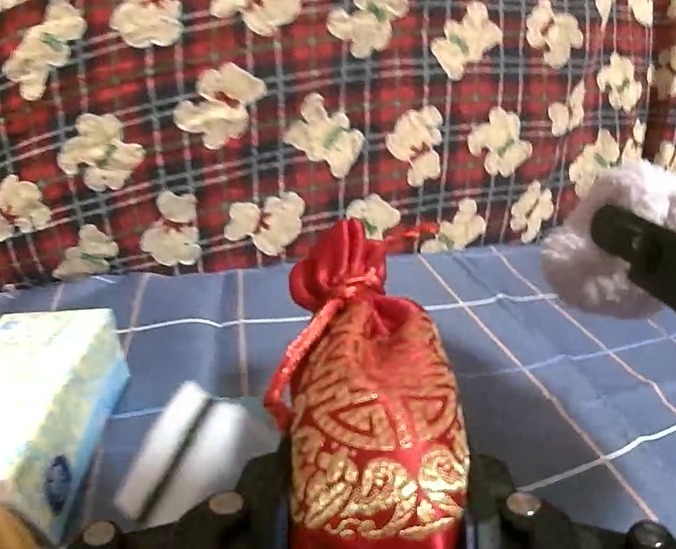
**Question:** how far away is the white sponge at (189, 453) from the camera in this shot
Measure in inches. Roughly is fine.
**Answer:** Roughly 5 in from the viewpoint.

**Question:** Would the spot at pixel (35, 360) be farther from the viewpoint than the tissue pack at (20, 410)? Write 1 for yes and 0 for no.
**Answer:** 1

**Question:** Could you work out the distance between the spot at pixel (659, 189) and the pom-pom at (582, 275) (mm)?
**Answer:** approx 51 mm

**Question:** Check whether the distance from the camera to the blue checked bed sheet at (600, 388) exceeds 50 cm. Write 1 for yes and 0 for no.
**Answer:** 0

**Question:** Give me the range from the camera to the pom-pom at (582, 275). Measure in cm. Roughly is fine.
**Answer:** 16 cm.

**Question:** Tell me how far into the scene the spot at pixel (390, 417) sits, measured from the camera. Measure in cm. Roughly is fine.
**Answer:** The camera is 8 cm from the spot at pixel (390, 417).

